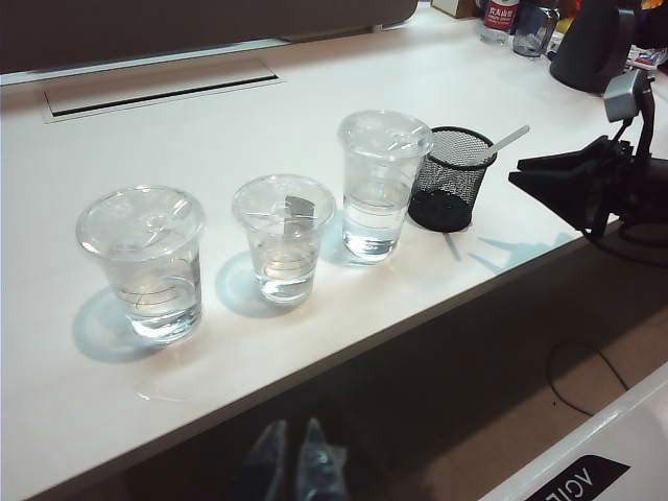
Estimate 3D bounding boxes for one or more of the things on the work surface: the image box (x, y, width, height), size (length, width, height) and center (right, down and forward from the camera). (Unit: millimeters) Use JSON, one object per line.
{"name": "clear plastic cup", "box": [76, 186, 129, 157], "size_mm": [87, 75, 128], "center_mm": [-157, 21, 423]}
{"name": "clear plastic cup", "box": [233, 174, 103, 132], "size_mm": [86, 75, 111], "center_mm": [-50, -5, 474]}

